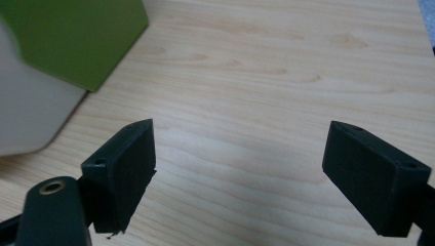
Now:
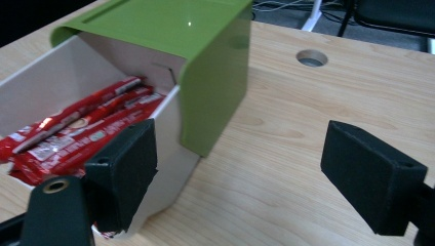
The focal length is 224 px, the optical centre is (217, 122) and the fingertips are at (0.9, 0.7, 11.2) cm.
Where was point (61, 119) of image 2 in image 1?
out of view
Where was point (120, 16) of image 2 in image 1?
out of view
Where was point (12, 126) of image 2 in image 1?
out of view
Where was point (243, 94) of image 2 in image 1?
[145, 26]
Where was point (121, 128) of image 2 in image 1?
out of view
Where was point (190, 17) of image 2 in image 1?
out of view
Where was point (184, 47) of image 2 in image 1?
out of view
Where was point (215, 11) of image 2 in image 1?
out of view
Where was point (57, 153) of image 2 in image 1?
out of view
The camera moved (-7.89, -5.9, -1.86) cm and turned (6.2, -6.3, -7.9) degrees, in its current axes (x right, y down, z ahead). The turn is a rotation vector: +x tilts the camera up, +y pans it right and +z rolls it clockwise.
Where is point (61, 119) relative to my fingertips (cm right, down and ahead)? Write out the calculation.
Match in image 1: out of view, so can't triangulate
Estimated depth ≈ 19.0 cm
Right of the camera ≈ -13.4 cm
Down from the camera ≈ -0.3 cm
From the fingertips = (right, down, depth) - fingertips = (-13.4, -0.3, 19.0) - (0.9, 0.7, 11.2) = (-14.3, -1.0, 7.8) cm
Between the fingers? no
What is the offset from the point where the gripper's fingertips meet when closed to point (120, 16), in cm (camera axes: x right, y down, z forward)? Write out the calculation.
Match in image 1: out of view, so can't triangulate
Estimated depth ≈ 21.4 cm
Right of the camera = (x - centre x) × depth / focal length = (120 - 217) × 21.4 / 224 = -9.3 cm
Down from the camera = (y - centre y) × depth / focal length = (16 - 122) × 21.4 / 224 = -10.1 cm
From the fingertips = (right, down, depth) - fingertips = (-9.3, -10.1, 21.4) - (0.9, 0.7, 11.2) = (-10.2, -10.8, 10.2) cm
Between the fingers? no
